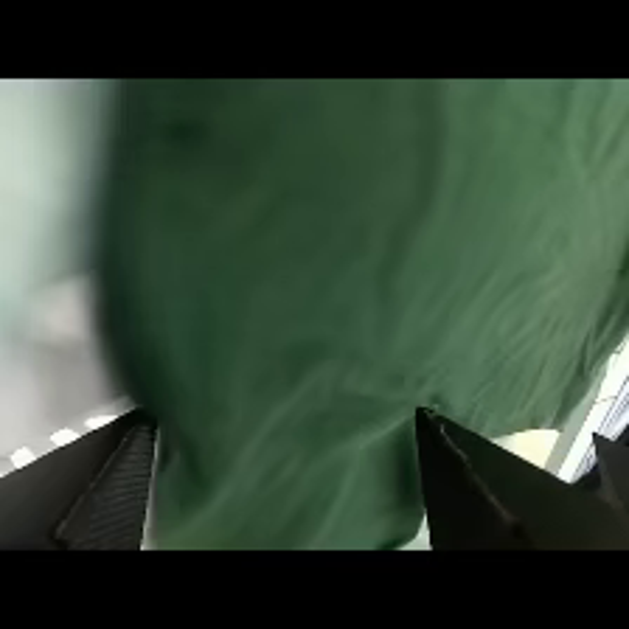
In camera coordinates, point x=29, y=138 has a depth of 0.12 metres.
